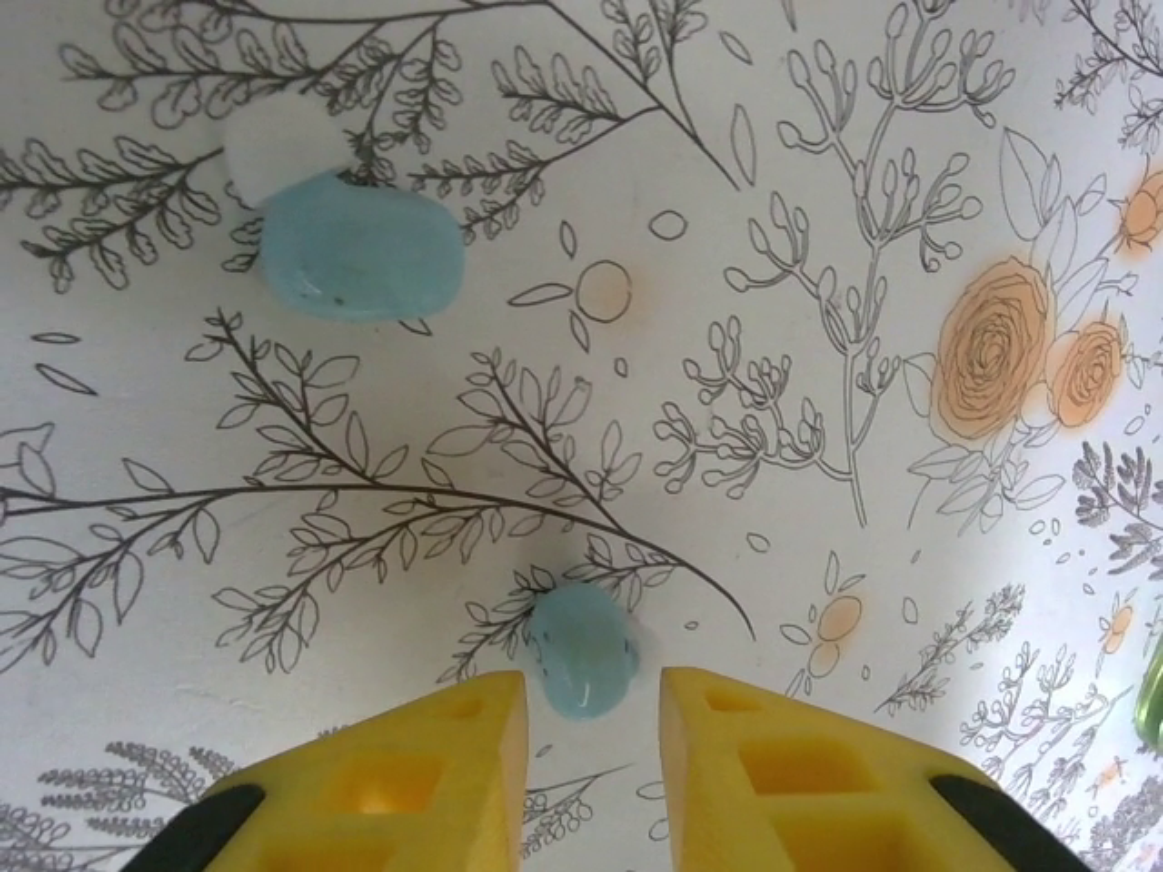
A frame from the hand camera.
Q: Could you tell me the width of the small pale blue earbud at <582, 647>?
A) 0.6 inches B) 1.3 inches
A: A
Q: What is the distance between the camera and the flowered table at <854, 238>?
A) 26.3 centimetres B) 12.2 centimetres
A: B
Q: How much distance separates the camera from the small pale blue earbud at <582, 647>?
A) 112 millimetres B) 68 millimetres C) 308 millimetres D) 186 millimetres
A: A
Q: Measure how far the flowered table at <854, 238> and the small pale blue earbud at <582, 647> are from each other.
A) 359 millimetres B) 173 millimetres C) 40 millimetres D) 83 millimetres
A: D
